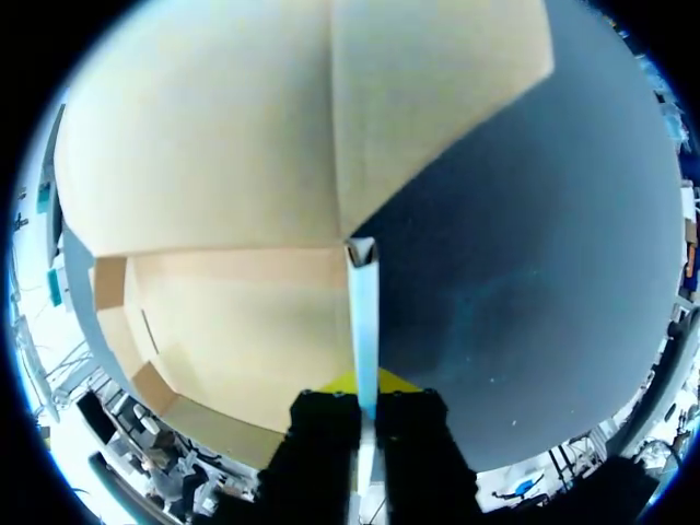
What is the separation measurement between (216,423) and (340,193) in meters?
0.19

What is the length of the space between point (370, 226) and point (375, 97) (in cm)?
6.0

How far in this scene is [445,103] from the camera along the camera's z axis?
0.07 m

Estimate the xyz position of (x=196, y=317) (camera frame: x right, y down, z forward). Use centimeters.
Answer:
(-10.9, 2.3, 11.7)

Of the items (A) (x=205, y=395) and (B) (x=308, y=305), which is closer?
(B) (x=308, y=305)

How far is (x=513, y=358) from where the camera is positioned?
11.0 centimetres

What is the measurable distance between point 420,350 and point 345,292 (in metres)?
0.05

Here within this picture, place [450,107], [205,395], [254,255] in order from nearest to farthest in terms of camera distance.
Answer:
[450,107], [254,255], [205,395]

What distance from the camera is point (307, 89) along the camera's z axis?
0.257 ft

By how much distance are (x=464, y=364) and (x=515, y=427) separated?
10.1cm

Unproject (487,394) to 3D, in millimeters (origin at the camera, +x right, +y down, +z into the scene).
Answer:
(77, 72, 119)

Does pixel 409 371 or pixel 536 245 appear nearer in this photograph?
pixel 536 245

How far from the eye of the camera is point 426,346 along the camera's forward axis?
111 mm

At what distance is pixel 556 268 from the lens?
3.70 inches

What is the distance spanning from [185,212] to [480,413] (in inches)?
9.01

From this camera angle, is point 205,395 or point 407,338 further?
point 205,395

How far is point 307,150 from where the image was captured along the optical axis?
8.7 cm

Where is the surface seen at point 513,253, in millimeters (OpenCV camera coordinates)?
(72, -14, 94)

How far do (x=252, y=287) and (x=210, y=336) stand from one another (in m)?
0.05

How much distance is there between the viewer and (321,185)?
0.298 ft

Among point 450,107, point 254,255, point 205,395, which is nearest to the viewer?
point 450,107

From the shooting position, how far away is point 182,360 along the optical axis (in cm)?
12.8

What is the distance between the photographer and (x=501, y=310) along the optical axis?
4.03 inches
